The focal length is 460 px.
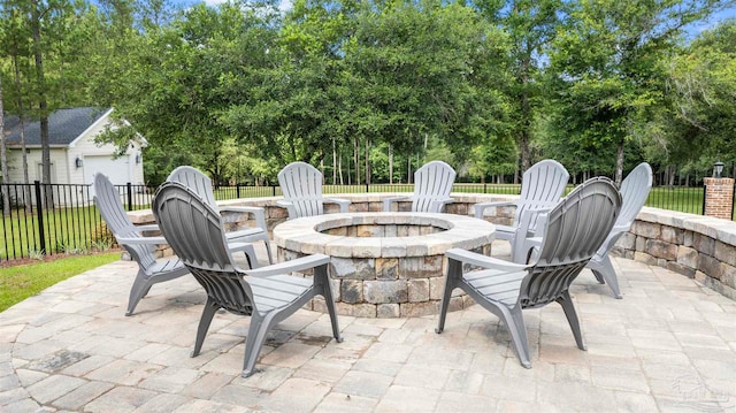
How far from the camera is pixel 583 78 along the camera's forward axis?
14.8 m

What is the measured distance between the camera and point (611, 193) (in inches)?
93.4

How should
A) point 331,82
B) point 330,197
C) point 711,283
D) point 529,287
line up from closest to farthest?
point 529,287
point 711,283
point 330,197
point 331,82

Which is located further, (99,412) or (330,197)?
(330,197)

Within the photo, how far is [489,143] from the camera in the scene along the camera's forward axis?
60.4 feet

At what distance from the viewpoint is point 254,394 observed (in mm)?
2145

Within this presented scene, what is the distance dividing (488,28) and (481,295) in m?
12.2

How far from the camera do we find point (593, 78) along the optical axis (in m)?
14.6

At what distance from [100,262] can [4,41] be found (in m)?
12.0

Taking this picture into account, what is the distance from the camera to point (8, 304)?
3.72 meters

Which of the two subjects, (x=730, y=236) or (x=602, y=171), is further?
(x=602, y=171)

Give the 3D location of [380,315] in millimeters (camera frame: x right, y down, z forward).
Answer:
(85, 769, 3225)

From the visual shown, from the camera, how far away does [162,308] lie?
3.47m

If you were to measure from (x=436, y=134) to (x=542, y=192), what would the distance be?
7008 millimetres

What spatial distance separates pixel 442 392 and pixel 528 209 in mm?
2845

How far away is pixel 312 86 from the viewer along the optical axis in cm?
1028

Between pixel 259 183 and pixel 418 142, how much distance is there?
2188cm

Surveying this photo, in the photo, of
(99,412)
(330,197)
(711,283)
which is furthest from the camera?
(330,197)

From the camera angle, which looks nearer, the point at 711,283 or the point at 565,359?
the point at 565,359

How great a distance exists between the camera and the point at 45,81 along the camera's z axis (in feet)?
46.2

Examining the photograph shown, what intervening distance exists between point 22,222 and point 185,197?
13.3 meters

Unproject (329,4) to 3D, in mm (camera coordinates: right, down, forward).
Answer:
(-1037, -5448, 12336)

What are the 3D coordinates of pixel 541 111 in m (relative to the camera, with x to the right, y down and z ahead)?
(6.95, -3.83, 18.39)
